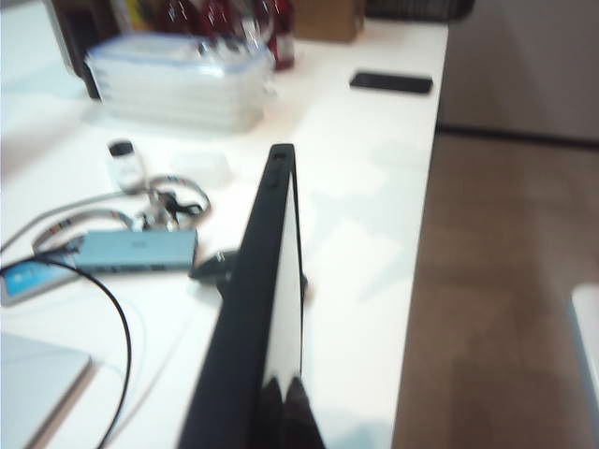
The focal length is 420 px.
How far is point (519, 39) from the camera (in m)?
1.894
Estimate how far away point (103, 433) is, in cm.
33.6
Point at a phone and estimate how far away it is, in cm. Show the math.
Position in the image: (369, 79)
Opposite edges: (352, 79), (430, 86)
Apparent span = √((430 - 352)² + (86 - 79)²) = 78 px
Real span ≈ 16.2 cm
Distance from the camera = focal length × real span / apparent span = 420 × 16.2 / 78 = 87.2 cm
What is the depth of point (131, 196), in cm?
58.5
